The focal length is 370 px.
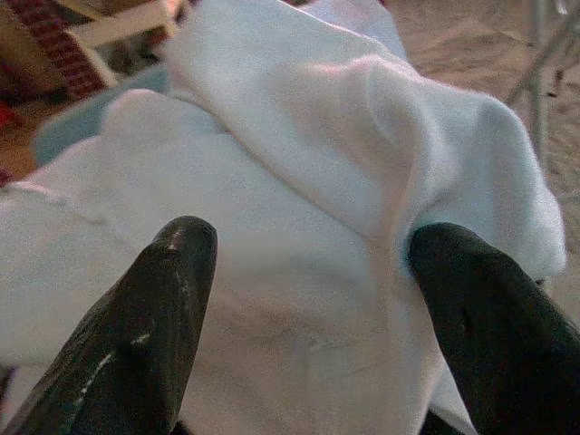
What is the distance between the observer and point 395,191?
97mm

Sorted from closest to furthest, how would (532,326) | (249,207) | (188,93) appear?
(532,326) < (249,207) < (188,93)

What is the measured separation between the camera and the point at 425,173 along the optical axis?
8.9 centimetres

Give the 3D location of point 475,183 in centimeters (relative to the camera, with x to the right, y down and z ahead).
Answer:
(4.7, -0.9, 9.5)

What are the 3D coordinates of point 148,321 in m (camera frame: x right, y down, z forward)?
(-0.024, 0.017, 0.061)

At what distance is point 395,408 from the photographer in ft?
0.321

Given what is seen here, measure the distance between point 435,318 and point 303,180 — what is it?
0.176 ft

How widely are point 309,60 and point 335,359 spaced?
0.098 m

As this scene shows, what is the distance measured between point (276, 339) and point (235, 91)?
0.289 ft

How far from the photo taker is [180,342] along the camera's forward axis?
71 mm

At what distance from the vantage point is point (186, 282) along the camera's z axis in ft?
0.245

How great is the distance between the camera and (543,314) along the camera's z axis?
0.200 ft

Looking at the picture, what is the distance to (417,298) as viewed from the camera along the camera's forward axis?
3.76 inches

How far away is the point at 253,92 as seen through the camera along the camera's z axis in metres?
0.131

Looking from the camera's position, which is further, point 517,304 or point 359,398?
point 359,398

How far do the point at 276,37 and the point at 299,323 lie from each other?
0.103m

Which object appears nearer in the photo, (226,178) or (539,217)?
(539,217)

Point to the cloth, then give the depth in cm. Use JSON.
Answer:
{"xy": [298, 227], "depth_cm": 11.1}
